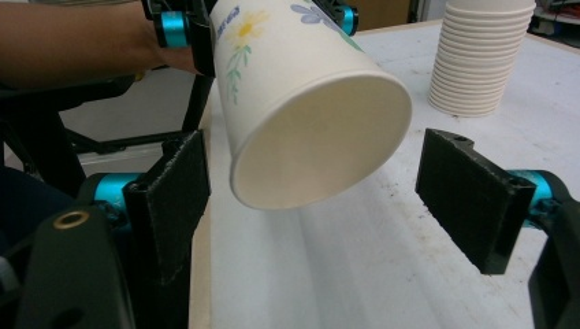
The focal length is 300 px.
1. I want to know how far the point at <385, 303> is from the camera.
around 17.1 centimeters
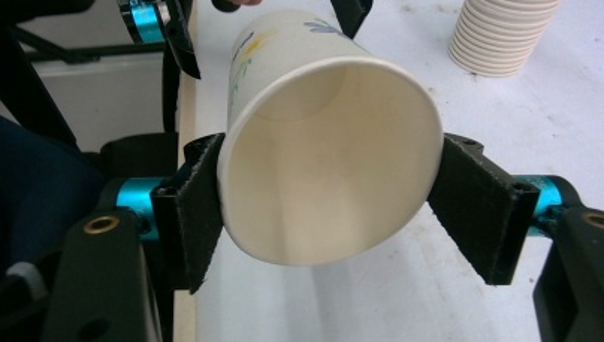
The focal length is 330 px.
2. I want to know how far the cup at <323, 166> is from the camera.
around 12.4 centimeters
